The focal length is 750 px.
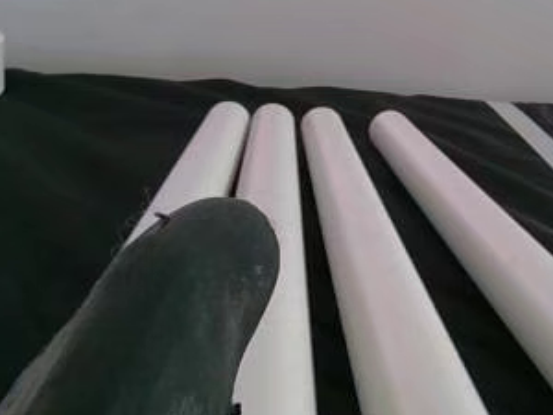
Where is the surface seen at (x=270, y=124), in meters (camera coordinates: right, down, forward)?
(-0.004, -0.048, 0.430)

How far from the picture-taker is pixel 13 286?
1.061 ft

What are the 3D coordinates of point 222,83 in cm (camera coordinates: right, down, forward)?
(-4.2, -9.6, 57.6)

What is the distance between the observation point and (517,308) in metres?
0.267

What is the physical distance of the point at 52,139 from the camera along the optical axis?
44.8 centimetres

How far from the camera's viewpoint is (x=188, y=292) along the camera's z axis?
3.04 inches

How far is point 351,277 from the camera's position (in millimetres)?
268

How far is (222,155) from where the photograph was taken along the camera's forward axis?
14.90 inches

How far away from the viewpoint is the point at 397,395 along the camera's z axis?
20.8 centimetres

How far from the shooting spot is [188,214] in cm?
9.2

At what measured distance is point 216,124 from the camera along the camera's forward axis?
418 millimetres

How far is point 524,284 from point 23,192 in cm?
25.7

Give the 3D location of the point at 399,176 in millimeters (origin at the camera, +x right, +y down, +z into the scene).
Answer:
(71, -19, 426)

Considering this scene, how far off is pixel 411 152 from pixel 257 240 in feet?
1.108
